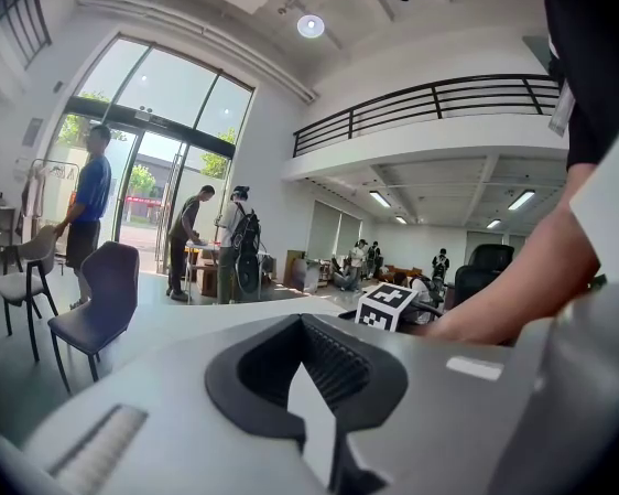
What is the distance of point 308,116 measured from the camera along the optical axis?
364.8 centimetres

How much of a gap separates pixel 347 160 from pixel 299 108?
108.99 inches

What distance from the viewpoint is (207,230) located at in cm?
293.3

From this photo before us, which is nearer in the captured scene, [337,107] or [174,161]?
[174,161]

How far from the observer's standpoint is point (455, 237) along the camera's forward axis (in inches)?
184.81

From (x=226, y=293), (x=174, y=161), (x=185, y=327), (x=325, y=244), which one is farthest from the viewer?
(x=325, y=244)

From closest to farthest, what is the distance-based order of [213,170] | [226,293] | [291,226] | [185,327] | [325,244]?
[185,327]
[226,293]
[213,170]
[291,226]
[325,244]

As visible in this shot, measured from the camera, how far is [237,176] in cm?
298.5

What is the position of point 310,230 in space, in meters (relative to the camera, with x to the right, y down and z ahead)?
(0.017, -0.480, 4.802)

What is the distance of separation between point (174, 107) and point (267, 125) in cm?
201.4

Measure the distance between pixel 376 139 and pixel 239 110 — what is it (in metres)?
3.06

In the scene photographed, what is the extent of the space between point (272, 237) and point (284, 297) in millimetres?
1471

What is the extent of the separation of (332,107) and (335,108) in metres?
0.14

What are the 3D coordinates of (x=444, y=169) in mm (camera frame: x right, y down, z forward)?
(2477, -1375, 2376)

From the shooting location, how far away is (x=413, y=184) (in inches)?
129.50

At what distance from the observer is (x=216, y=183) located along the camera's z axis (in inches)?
114.35

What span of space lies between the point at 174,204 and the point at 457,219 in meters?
7.68

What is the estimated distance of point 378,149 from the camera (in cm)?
217.6

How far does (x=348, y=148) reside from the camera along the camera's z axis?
250.9cm

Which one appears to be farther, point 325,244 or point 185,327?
point 325,244

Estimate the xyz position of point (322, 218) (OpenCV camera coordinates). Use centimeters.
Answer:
(40.0, -89.8, 515.3)

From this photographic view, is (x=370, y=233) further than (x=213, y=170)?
Yes

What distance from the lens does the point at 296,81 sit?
9.671 feet
